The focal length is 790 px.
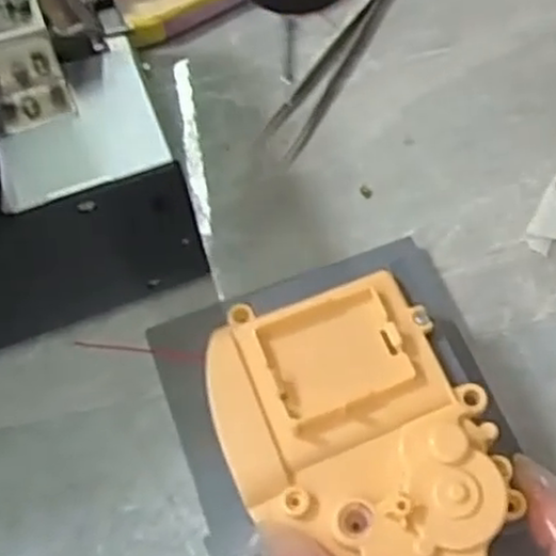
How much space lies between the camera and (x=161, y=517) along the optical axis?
277 millimetres

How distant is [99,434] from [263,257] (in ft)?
0.294

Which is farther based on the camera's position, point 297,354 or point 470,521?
point 297,354

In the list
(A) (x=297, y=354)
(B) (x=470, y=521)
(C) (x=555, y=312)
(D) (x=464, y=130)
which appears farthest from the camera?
(D) (x=464, y=130)

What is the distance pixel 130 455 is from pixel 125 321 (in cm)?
5.2

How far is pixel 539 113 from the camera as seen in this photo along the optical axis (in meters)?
0.344

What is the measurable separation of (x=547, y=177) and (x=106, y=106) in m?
0.184

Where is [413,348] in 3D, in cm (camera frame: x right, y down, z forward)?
(4.1, 2.1, 23.6)

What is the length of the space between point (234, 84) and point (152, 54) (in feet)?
0.138

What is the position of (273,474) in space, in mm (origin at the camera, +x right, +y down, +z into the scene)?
(-1, 55, 225)

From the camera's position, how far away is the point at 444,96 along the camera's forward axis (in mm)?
350

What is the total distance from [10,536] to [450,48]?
0.272 meters

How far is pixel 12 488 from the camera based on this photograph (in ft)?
0.935

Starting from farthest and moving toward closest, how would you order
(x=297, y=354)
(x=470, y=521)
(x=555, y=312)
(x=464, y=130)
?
(x=464, y=130)
(x=555, y=312)
(x=297, y=354)
(x=470, y=521)

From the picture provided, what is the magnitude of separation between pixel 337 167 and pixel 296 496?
0.523ft

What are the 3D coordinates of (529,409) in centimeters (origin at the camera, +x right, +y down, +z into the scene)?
(9.3, 4.8, 28.3)

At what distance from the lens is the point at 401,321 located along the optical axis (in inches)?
9.48

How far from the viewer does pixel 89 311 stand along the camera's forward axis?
30.2 cm

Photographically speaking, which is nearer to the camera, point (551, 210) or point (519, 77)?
point (551, 210)

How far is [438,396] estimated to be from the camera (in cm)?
23.1

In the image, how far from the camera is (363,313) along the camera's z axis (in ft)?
0.799

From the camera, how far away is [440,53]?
0.361 metres

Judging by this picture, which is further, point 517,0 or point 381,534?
point 517,0
